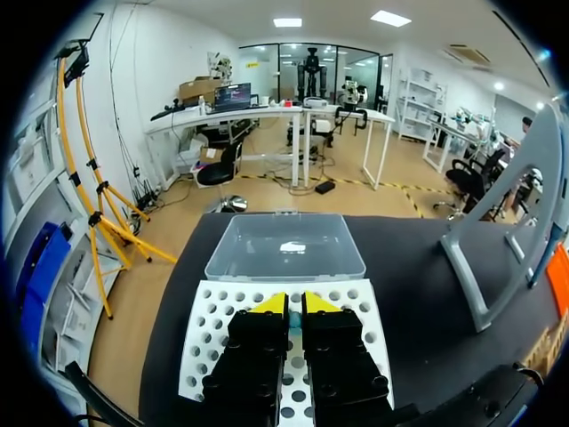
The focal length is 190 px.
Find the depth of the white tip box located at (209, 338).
9.7 centimeters.

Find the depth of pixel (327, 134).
266.2 centimeters.

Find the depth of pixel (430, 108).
289.2 centimeters.

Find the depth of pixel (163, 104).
164.2 centimeters.

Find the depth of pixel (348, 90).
116.0 centimeters.

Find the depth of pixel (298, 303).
11.5 centimeters.

